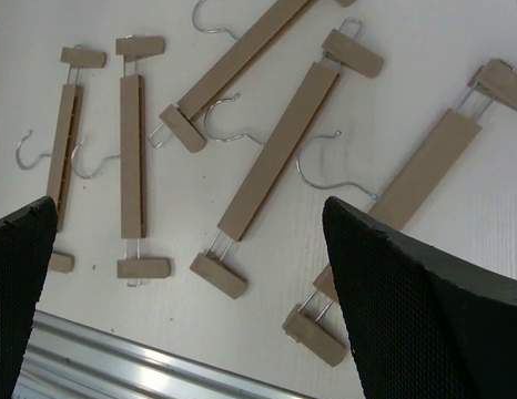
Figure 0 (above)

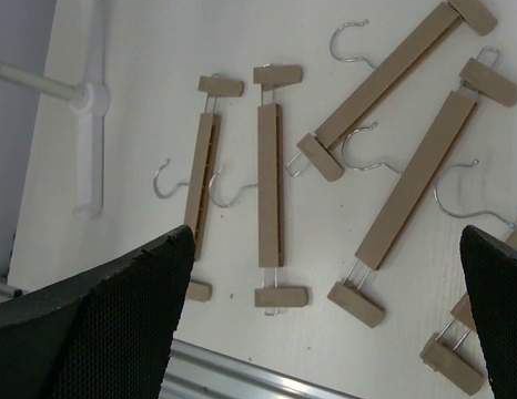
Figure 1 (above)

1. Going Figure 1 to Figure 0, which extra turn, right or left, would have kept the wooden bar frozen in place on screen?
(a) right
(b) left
b
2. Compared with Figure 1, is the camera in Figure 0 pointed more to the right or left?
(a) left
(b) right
b
